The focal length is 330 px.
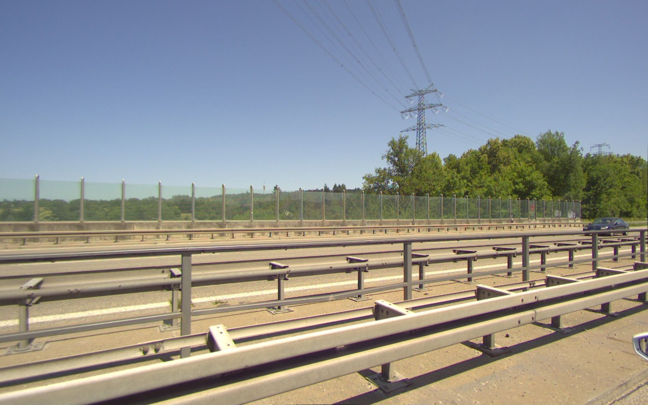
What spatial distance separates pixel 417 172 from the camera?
6049 cm

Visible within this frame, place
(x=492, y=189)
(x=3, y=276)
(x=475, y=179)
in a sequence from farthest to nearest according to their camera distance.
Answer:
(x=475, y=179) > (x=492, y=189) > (x=3, y=276)

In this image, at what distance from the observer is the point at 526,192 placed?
159 feet

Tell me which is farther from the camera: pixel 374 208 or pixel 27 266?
pixel 374 208

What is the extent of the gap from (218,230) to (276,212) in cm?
481

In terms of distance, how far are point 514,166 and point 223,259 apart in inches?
2294

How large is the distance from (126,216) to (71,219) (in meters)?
2.67

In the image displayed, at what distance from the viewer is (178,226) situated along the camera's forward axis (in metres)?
21.5

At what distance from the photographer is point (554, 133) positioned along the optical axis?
168ft

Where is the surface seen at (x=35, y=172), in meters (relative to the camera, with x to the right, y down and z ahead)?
(-15.87, -1.69, 18.14)

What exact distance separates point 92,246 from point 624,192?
93354 millimetres

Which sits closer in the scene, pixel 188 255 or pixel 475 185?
pixel 188 255

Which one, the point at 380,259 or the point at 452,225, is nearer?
the point at 380,259

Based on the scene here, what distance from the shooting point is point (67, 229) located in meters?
17.7

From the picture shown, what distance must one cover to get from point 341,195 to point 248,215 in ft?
27.2

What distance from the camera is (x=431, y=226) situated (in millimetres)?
33477

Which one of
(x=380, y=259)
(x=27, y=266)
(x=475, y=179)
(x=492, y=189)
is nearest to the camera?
(x=380, y=259)

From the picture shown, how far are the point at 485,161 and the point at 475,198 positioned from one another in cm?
2934

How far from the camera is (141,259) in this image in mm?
10923

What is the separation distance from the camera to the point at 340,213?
1118 inches

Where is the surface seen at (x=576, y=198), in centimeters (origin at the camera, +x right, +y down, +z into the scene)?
(3725, -86, 4952)

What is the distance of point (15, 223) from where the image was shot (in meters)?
17.6

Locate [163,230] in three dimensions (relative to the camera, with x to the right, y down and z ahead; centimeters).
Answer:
(-986, 146, 2005)
